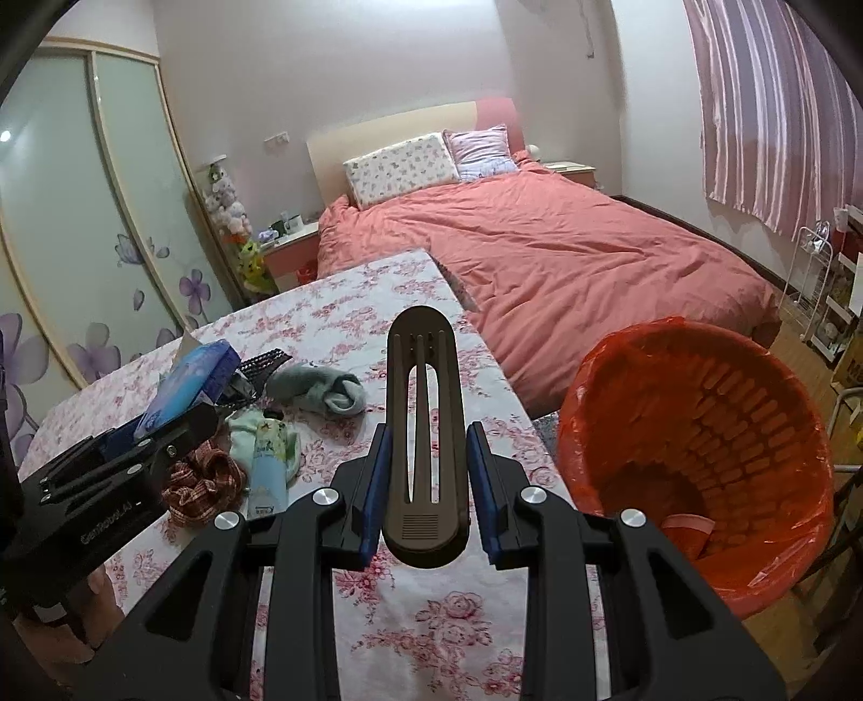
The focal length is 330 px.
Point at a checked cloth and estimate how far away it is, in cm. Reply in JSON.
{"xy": [201, 485], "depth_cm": 19.4}
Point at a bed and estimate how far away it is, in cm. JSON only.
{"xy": [567, 253], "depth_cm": 96.4}
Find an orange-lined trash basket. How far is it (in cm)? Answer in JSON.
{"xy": [696, 431], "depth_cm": 30.7}
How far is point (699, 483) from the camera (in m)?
0.313
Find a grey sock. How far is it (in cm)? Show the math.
Position in the image: (319, 389)
Edge pixels: (312, 412), (321, 366)
Apparent size = √((321 - 312)² + (412 - 366)²) = 47 px
Actual size ≈ 3.8 cm
Distance = focal length · actual size / apparent size = 330 · 3.8 / 47 = 26.7 cm
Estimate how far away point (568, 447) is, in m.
0.210
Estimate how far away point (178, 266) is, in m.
1.481
